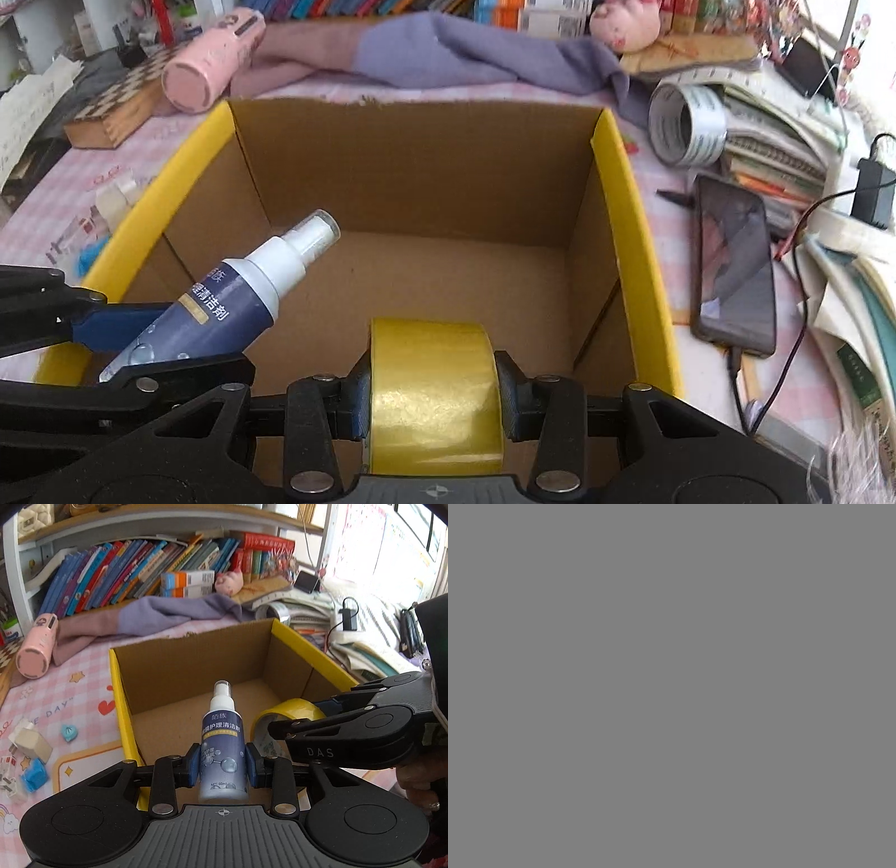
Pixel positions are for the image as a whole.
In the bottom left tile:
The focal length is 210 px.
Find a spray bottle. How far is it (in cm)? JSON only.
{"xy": [223, 745], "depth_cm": 13.2}
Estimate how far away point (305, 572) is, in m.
0.580
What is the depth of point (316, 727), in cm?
13.2
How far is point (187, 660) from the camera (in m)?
0.274
